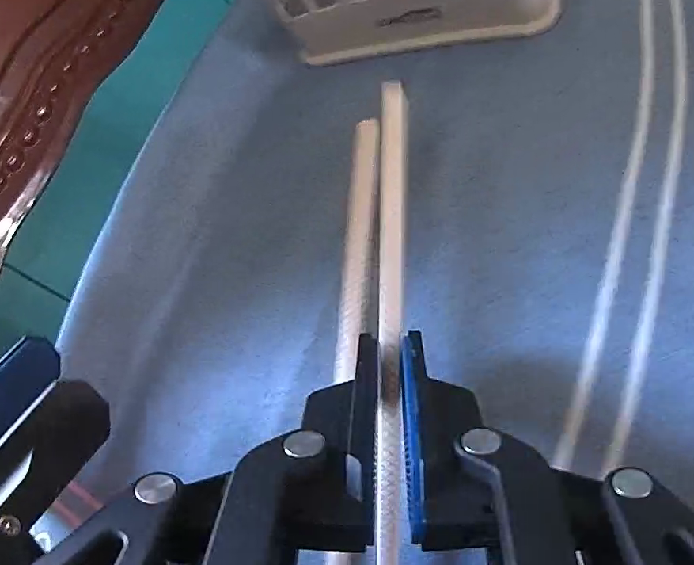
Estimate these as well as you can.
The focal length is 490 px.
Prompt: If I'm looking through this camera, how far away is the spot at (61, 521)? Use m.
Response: 0.187 m

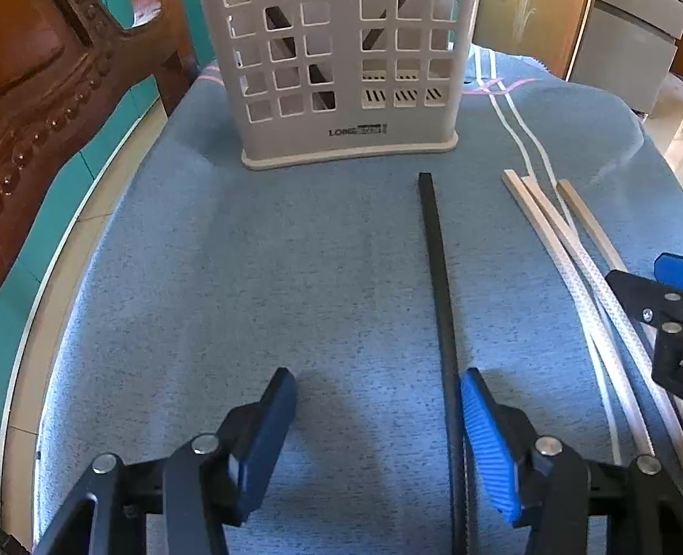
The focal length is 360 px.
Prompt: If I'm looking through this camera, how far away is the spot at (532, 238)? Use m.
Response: 0.162 m

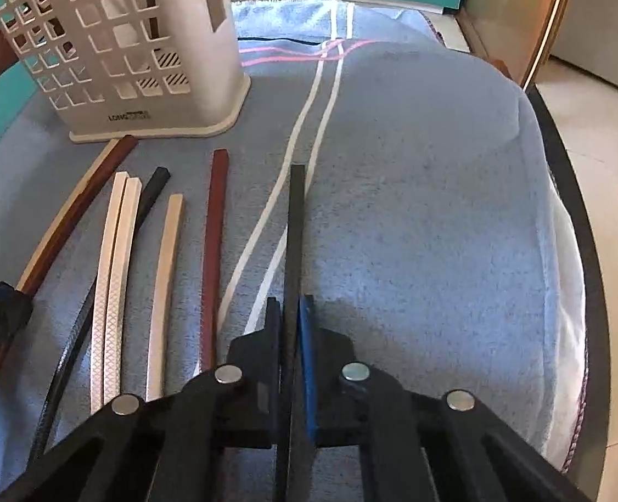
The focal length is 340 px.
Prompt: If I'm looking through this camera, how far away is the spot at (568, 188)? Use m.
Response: 0.707 m

